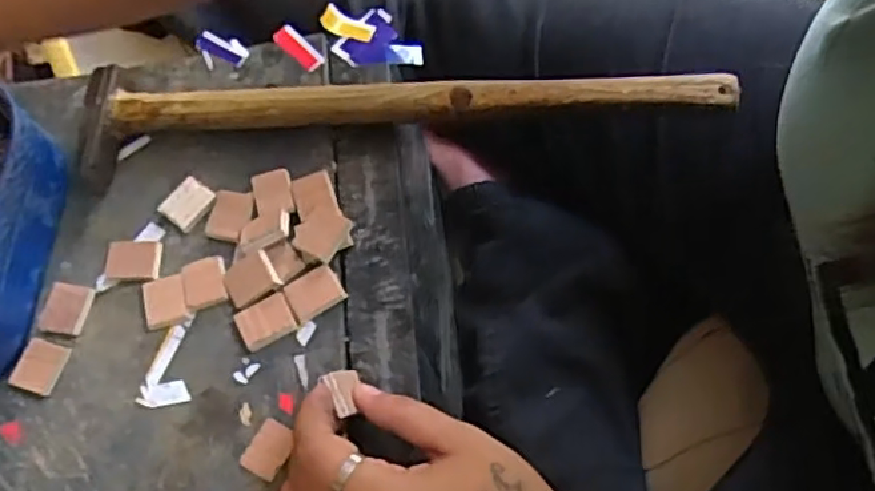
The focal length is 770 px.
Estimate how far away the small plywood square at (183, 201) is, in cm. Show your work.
Edges: (204, 184), (170, 222)
Physical size ≈ 2.6 cm
Apparent size = √((204 - 170)² + (222 - 184)²) = 51 px
Distance from the camera = focal length · physical size / apparent size = 770 · 2.6 / 51 = 39.3 cm
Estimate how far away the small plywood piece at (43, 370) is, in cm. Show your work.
Edges: (52, 341), (26, 392)
Physical size ≈ 2.7 cm
Apparent size = √((52 - 26)² + (392 - 341)²) = 57 px
Distance from the camera = focal length · physical size / apparent size = 770 · 2.7 / 57 = 36.5 cm
